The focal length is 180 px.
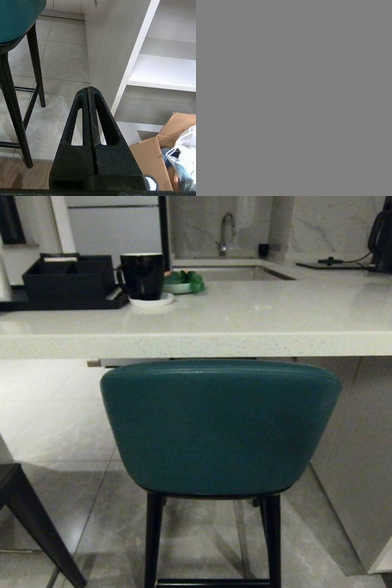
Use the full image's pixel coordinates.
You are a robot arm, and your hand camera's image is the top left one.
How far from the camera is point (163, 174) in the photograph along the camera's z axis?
0.593 m

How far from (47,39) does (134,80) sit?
54.10 inches

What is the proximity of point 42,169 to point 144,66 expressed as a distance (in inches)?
23.20

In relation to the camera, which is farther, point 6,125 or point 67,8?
point 67,8

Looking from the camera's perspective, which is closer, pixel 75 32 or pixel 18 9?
pixel 18 9

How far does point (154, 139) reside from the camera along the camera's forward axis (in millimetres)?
697

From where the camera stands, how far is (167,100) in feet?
3.478

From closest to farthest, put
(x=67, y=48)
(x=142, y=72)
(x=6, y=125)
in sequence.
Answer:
(x=142, y=72), (x=6, y=125), (x=67, y=48)

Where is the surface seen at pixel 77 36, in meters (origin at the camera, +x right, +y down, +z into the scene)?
(-0.212, -0.639, 1.814)

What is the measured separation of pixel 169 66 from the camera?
631 mm

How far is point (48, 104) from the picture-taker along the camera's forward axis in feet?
3.359

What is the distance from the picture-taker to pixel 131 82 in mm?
527

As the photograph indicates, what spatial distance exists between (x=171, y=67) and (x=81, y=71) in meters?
0.825

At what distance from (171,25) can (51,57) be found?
0.951m

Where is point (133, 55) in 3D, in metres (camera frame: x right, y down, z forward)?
(0.091, -0.109, 0.470)

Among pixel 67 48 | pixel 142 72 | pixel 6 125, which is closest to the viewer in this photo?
pixel 142 72

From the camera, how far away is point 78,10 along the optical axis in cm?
210.0

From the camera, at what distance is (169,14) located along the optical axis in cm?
75.4

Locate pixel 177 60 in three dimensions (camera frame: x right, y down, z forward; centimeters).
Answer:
(28.2, -13.6, 67.5)

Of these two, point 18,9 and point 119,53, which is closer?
point 18,9

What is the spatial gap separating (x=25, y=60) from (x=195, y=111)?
119.9cm

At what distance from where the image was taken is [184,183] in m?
0.587

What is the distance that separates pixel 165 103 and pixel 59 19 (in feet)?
5.516
